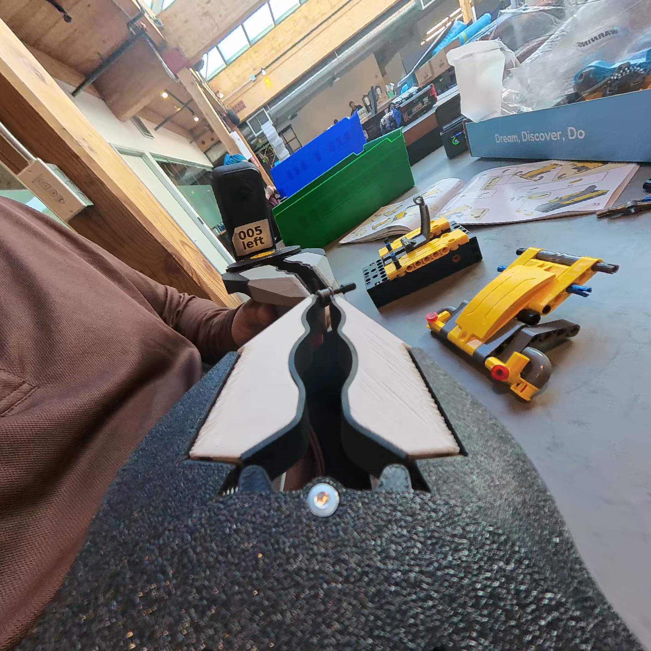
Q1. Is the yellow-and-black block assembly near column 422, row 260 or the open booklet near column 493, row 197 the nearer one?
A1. yellow-and-black block assembly

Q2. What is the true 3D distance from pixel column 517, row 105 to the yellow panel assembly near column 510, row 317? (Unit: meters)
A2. 0.337

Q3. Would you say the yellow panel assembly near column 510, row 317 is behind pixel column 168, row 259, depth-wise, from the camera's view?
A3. No.

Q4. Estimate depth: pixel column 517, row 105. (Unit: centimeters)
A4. 32.8

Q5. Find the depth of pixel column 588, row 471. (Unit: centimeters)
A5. 10.8

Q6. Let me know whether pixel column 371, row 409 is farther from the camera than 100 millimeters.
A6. No.

